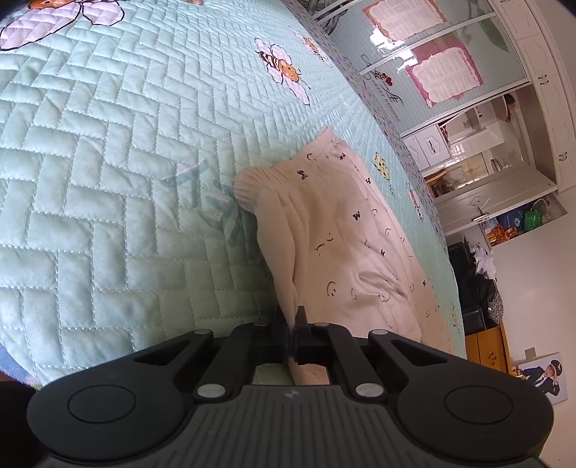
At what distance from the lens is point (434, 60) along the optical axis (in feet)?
5.472

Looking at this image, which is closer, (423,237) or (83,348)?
(83,348)

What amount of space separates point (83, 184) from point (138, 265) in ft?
0.155

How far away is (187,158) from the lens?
14.8 centimetres

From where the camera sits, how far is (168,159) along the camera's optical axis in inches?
5.39

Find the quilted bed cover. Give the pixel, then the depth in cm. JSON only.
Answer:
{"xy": [108, 162], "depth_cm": 10.6}

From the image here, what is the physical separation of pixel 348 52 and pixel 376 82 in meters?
0.383

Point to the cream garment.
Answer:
(346, 230)

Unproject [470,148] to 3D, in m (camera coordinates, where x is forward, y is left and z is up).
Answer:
(3.793, -3.192, 1.784)

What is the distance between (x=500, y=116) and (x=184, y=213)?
128.24 inches

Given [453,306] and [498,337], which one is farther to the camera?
[498,337]

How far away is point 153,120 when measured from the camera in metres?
0.134

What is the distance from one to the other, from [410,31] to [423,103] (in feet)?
2.278

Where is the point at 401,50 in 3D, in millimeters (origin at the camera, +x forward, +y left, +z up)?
(1722, -951, 1714)

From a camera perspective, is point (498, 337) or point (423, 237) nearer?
point (423, 237)

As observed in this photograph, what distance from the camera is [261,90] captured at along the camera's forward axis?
25.3cm

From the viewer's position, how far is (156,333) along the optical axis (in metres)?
0.101

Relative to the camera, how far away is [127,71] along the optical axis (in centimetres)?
12.5

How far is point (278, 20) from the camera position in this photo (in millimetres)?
477
